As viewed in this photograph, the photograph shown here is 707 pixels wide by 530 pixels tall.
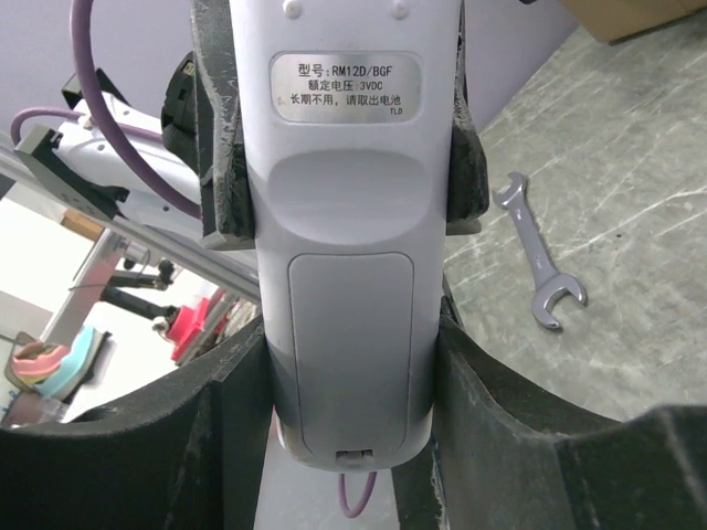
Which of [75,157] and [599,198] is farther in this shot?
[599,198]

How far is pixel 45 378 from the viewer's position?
2.673 metres

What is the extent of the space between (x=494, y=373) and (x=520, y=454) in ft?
0.141

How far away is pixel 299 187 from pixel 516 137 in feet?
1.828

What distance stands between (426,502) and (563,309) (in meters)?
0.200

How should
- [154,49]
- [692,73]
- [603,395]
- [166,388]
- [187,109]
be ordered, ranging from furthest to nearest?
1. [154,49]
2. [692,73]
3. [603,395]
4. [187,109]
5. [166,388]

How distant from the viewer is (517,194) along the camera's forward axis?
51.8cm

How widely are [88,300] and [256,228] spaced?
3.293 feet

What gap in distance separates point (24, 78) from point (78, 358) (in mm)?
2534

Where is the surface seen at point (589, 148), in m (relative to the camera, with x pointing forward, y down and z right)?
(0.468, -0.117, 0.236)

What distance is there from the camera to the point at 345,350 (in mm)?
115

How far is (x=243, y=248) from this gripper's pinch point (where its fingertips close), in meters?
0.050

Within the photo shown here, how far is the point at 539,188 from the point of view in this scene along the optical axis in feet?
1.651

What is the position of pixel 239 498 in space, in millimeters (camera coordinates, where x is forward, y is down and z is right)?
(96, 47, -23)

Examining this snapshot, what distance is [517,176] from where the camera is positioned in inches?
20.98

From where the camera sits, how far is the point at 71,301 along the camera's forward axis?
3.005 feet

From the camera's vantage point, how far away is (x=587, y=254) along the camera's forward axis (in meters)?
0.403

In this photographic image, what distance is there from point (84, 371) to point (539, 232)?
295.9 centimetres

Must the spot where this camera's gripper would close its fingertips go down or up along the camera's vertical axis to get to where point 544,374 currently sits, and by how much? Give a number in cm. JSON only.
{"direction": "down", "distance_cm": 7.0}

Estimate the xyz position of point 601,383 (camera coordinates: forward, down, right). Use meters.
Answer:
(0.333, 0.085, 0.177)

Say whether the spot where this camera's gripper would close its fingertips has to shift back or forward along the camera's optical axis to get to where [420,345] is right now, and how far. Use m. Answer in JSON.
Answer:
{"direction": "back", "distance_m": 0.034}

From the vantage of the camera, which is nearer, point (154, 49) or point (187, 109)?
point (187, 109)

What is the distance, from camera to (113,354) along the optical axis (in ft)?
9.363

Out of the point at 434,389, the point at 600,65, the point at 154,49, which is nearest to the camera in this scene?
the point at 434,389

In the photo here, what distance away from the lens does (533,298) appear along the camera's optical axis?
419 millimetres

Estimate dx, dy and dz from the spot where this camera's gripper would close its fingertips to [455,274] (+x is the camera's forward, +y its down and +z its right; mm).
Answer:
(402, -7, 118)

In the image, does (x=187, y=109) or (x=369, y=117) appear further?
(x=187, y=109)
